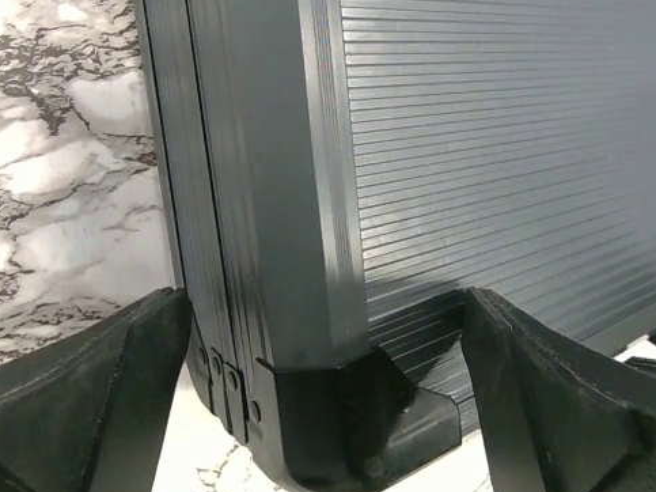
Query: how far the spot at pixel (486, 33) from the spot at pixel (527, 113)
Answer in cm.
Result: My estimate is 2.7 cm.
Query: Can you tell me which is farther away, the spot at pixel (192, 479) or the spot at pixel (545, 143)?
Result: That's the spot at pixel (192, 479).
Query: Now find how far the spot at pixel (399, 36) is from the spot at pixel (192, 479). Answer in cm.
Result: Around 18.8 cm, point to point.
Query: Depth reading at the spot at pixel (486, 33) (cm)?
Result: Roughly 13.5 cm from the viewpoint.
